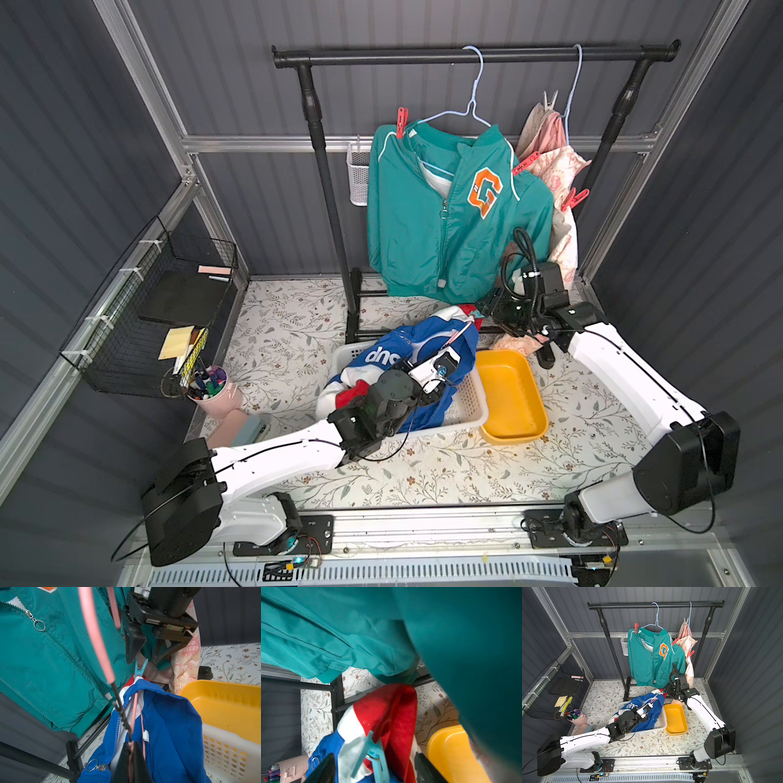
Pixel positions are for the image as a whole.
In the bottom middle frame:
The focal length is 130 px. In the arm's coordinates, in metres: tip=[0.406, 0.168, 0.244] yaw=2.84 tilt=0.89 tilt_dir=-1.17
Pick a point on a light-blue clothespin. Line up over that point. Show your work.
Light-blue clothespin: pixel (379, 764)
Spot straight below the gripper: (436, 732)
Offset right in the image ≈ -0.018 m
Offset up in the image ≈ -0.014 m
Image right, in the arm's axes = (cos(yaw), sin(yaw)) = (cos(2.84), sin(2.84)) = (-0.955, 0.297)
Image up, in the arm's axes = (-sin(yaw), cos(yaw)) = (-0.297, -0.955)
Move = offset right · image right + offset up · image up = -0.018 · (-0.955, 0.297) + (-0.014) · (-0.297, -0.955) = (0.021, 0.008) m
New position = tip + move = (0.406, 0.168) + (0.021, 0.008) = (0.427, 0.176) m
Distance to move = √(0.021² + 0.008²) = 0.022 m
Already lined up (within 0.02 m)? 0.022 ≥ 0.02, so no
